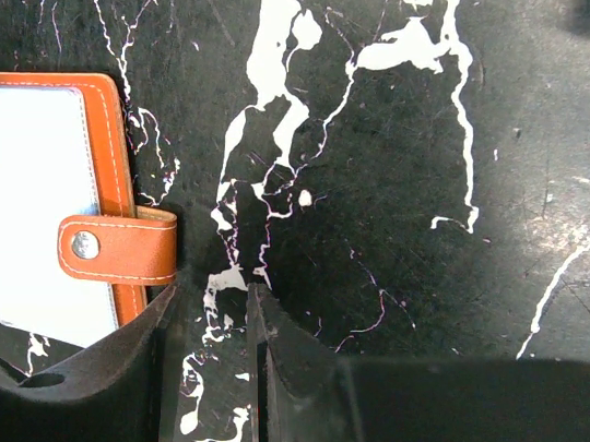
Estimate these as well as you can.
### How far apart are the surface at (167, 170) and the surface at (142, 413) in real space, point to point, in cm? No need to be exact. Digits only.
8

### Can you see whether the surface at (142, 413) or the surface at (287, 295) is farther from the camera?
surface at (287, 295)

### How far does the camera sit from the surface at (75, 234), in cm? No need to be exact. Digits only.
14

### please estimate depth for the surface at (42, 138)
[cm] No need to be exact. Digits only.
14

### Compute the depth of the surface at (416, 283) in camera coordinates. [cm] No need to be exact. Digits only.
13

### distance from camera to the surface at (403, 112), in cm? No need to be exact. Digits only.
12

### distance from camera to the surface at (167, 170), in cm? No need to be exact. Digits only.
15

